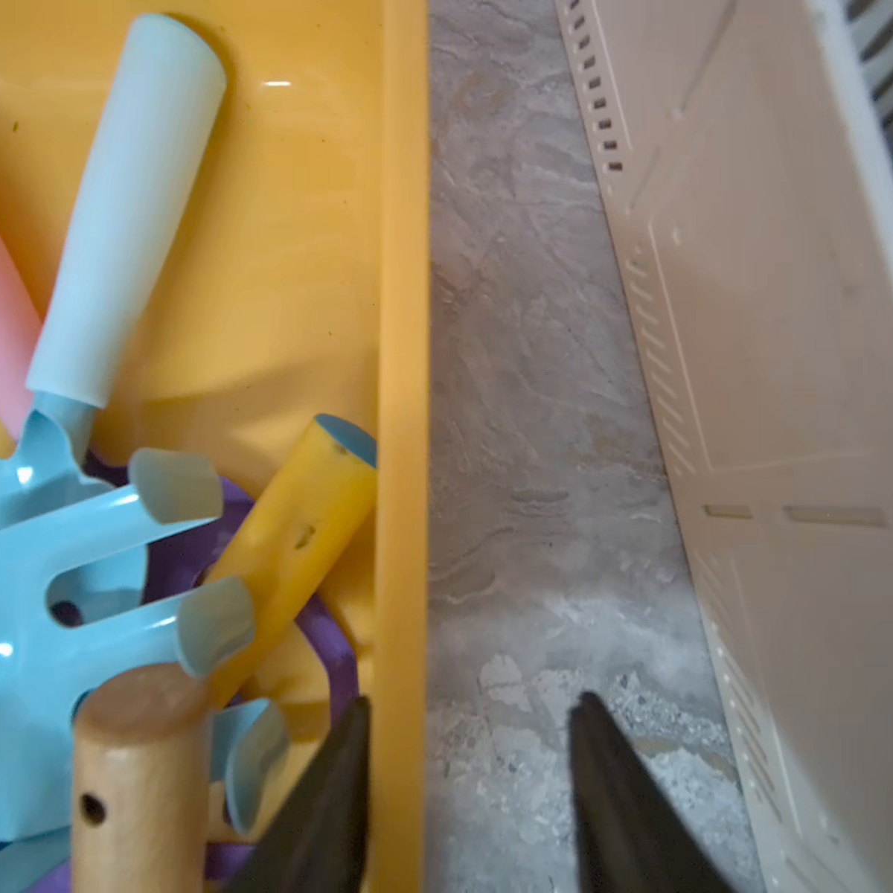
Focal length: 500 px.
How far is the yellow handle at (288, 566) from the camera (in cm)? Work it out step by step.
True size: about 2.2 cm
Edge pixels: (237, 532), (317, 586)
Size in pixels = sqrt((317 - 237)^2 + (586 - 532)^2) = 97 px
Distance from the camera = focal length * true size / size in pixels = 500 * 2.2 / 97 = 11.3 cm
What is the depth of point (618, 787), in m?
0.070
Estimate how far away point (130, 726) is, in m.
0.089
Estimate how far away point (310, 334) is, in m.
0.150
